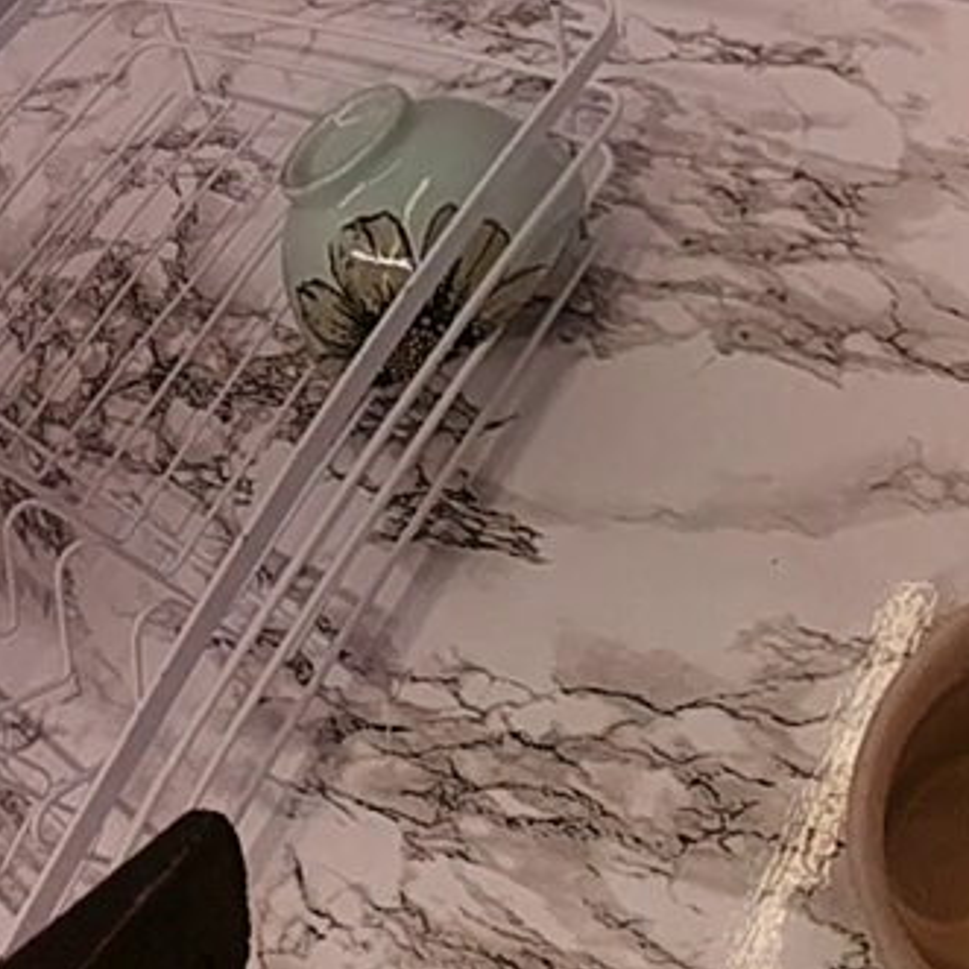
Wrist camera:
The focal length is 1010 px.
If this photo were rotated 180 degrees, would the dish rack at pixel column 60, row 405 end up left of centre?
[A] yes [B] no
[B]
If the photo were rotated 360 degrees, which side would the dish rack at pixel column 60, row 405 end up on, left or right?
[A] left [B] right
[A]
